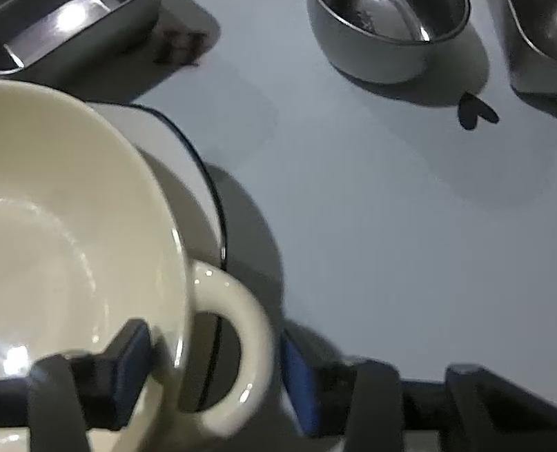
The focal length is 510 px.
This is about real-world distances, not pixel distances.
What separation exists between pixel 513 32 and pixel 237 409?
0.846ft

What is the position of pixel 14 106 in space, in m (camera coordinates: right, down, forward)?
(-0.111, -0.051, 0.196)

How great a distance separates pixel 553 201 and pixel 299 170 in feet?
0.51

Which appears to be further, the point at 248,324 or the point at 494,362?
the point at 494,362

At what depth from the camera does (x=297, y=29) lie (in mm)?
315

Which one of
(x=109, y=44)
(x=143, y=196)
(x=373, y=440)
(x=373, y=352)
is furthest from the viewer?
(x=109, y=44)

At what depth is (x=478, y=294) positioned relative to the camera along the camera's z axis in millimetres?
255

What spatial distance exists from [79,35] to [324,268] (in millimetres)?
176

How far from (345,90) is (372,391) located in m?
0.23

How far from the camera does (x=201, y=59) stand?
11.91 inches

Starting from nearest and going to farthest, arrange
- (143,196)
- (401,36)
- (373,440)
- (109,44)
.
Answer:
(373,440) < (143,196) < (109,44) < (401,36)

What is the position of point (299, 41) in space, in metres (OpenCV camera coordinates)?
(0.015, -0.115, 0.311)

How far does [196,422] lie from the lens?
0.15m

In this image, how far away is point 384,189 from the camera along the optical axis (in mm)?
275

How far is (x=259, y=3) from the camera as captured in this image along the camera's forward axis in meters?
0.32

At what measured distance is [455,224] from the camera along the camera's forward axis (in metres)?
0.27

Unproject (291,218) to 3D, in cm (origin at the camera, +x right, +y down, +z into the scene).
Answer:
(0.7, -0.4, 26.5)

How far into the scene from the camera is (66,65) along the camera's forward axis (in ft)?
0.86

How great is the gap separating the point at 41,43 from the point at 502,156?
302mm

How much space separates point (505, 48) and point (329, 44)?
0.12m

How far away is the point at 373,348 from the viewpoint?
0.793 ft

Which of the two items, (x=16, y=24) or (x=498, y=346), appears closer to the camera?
(x=498, y=346)

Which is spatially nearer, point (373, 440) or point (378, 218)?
point (373, 440)
